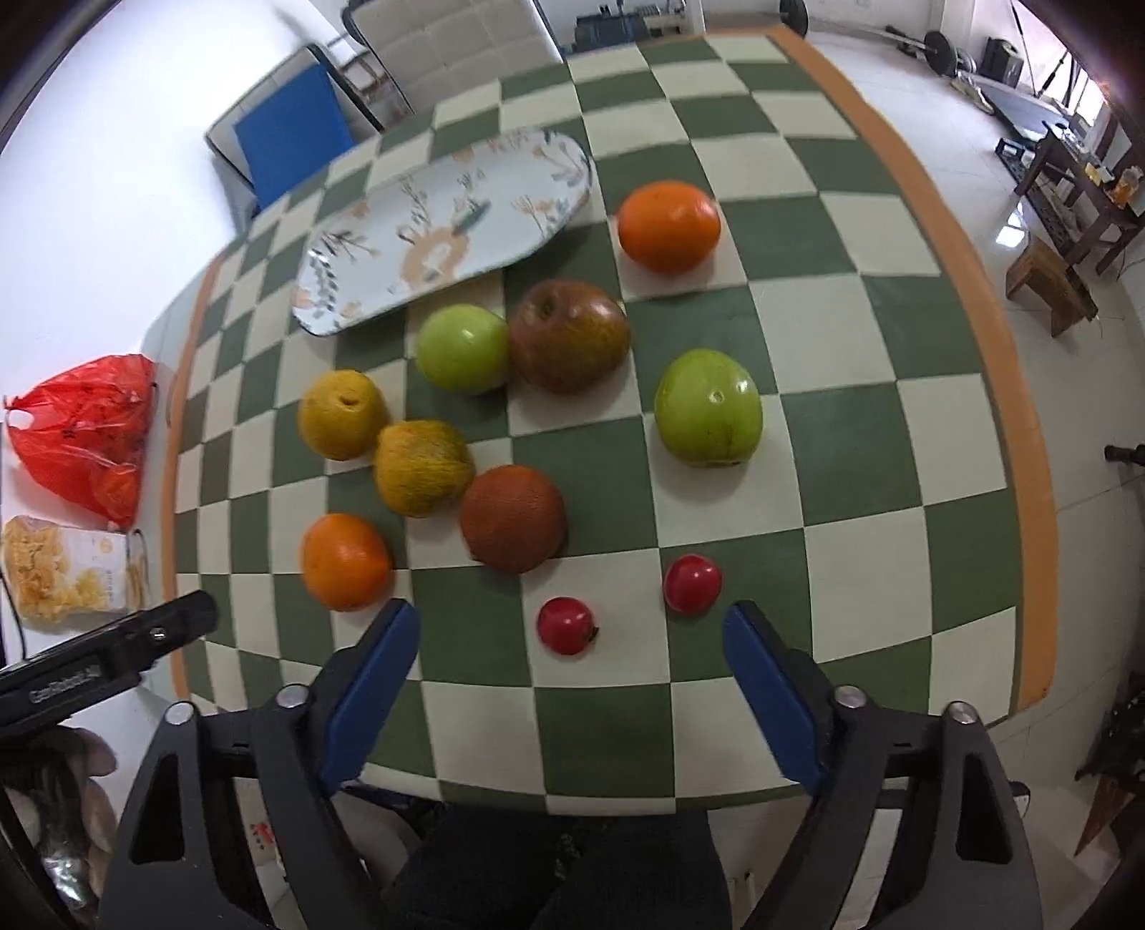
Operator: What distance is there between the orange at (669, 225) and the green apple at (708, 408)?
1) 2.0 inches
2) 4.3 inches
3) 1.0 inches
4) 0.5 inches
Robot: 2
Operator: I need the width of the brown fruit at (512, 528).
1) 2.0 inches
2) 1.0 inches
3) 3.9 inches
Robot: 1
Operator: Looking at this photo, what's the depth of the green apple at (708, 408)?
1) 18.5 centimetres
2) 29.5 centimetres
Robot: 1
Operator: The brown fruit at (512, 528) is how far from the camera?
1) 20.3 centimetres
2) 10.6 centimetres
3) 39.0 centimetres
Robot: 1
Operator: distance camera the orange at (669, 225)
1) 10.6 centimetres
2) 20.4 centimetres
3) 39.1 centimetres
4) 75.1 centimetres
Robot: 2
